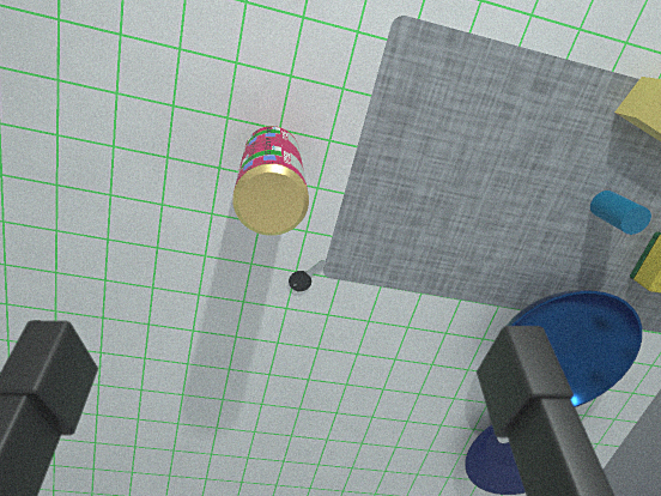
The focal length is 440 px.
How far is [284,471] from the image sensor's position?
62.4cm

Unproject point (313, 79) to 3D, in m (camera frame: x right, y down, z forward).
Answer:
(-0.016, -0.153, 0.390)

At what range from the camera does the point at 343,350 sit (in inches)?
21.16

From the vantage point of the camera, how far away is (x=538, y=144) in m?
0.444

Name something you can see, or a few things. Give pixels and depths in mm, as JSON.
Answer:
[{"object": "can", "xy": [271, 183], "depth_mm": 292}, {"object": "key", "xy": [304, 277], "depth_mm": 480}, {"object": "cylinder", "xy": [620, 212], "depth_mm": 444}, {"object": "bowl", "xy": [587, 338], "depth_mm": 564}]

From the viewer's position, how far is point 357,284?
49.7 centimetres

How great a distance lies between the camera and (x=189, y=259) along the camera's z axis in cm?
45.8

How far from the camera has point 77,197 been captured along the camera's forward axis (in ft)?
1.355

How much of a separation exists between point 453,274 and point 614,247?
18.6 cm

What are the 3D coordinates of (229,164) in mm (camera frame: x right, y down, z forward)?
(-99, -81, 416)

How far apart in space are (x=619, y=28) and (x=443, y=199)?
217mm

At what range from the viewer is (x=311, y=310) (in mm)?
506

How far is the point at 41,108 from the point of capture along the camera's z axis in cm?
37.3
